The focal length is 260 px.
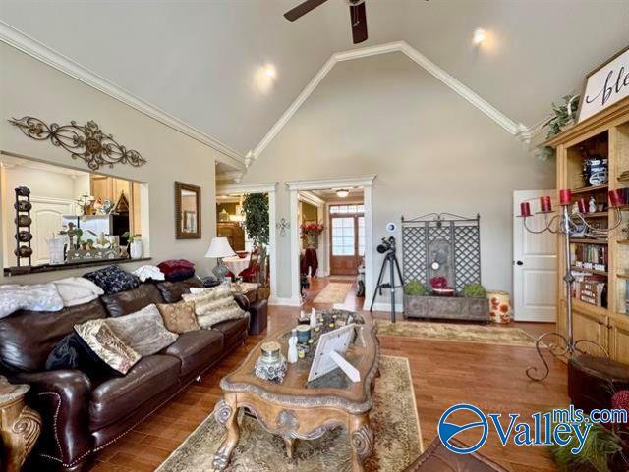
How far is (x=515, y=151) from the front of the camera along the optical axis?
13.7 feet

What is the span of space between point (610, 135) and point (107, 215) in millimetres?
4990

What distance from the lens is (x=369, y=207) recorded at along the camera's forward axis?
4.78 meters

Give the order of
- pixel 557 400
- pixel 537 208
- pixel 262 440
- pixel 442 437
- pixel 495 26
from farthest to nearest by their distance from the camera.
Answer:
pixel 537 208
pixel 495 26
pixel 557 400
pixel 262 440
pixel 442 437

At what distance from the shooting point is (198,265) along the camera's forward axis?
4.10 m

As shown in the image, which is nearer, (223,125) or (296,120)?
(223,125)

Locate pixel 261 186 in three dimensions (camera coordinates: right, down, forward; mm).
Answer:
(-1060, -991, 5340)

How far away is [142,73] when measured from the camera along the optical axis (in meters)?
2.80

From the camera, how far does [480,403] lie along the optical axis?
2139 millimetres

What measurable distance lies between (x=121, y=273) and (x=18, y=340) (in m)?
1.00

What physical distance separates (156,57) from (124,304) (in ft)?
8.26

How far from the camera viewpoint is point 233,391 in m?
1.54

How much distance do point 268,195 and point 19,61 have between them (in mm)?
3691

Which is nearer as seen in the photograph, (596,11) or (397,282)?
(596,11)

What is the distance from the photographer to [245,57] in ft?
11.3

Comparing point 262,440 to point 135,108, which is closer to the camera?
point 262,440

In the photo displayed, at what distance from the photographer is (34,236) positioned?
3.70 meters

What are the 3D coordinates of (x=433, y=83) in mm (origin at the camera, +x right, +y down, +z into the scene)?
(1980, -2525, 4391)

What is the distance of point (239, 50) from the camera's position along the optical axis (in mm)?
3303

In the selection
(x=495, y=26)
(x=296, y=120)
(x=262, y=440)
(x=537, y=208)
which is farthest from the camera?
(x=296, y=120)

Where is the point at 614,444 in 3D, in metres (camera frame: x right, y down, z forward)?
(1.50, 1.04, 1.32)

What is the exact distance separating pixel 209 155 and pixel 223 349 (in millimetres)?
3087

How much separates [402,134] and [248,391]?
4540 millimetres
